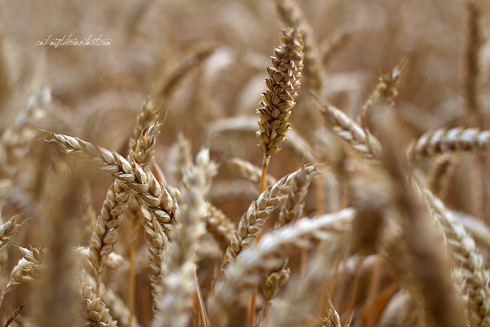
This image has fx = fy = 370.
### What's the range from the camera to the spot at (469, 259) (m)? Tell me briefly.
The spot at (469, 259) sits 0.252 m from the camera.

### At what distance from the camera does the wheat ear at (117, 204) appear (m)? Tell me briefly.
The wheat ear at (117, 204) sits 0.225 m from the camera.

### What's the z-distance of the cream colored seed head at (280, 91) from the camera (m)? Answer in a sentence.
The z-distance from the camera to the cream colored seed head at (280, 91) is 0.210 m.

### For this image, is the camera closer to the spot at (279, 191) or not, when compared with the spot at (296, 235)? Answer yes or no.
no

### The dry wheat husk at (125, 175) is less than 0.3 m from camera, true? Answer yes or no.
yes

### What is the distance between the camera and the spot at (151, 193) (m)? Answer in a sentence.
The picture puts the spot at (151, 193) at a depth of 0.208 m.

